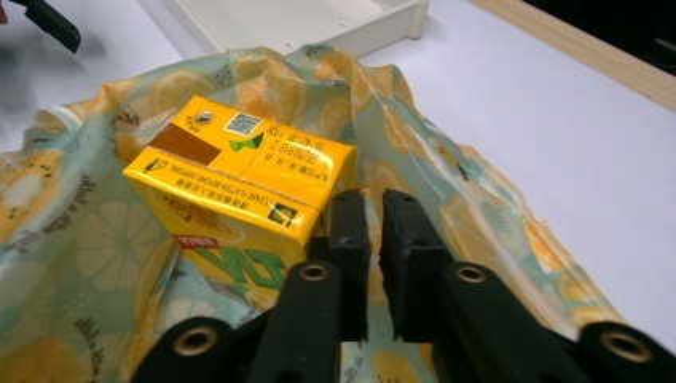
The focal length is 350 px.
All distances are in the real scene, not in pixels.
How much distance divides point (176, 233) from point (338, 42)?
22.2cm

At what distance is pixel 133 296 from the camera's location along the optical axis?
16.7cm

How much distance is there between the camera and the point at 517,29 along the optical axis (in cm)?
35.4

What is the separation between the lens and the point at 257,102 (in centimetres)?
18.5

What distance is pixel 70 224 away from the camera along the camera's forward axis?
134mm

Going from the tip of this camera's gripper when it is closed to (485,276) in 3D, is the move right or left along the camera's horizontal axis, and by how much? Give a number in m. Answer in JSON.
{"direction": "right", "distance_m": 0.020}

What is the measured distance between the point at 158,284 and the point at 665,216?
316 millimetres

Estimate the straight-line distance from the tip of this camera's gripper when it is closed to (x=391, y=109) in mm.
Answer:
53

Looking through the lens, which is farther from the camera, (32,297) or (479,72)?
(479,72)

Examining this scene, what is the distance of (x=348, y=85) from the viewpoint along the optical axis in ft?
0.58

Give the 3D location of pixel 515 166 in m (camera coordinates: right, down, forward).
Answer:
(0.128, -0.018, 0.249)

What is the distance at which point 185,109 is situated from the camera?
120 mm

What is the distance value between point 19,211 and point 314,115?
0.443 feet

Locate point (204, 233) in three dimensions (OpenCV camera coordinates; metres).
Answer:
(-0.046, 0.015, 0.119)

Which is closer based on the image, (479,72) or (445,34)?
(479,72)

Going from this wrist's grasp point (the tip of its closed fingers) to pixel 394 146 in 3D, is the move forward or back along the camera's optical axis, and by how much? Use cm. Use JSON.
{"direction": "forward", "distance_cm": 2.3}

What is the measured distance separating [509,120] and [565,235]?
0.10m

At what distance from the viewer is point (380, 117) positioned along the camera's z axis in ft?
0.48

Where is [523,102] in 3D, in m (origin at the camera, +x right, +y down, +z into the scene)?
(0.156, -0.074, 0.289)

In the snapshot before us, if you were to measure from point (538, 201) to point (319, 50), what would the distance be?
0.17 metres

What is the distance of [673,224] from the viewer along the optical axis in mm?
223

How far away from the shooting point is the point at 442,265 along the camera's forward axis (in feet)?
0.24

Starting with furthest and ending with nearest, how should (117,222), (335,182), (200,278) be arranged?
(200,278) > (117,222) > (335,182)

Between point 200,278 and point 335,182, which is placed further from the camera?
point 200,278

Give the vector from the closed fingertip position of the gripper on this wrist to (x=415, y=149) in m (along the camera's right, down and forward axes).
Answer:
(0.020, -0.022, 0.018)

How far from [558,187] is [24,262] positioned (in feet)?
0.95

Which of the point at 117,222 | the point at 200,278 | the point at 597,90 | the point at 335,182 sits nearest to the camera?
the point at 335,182
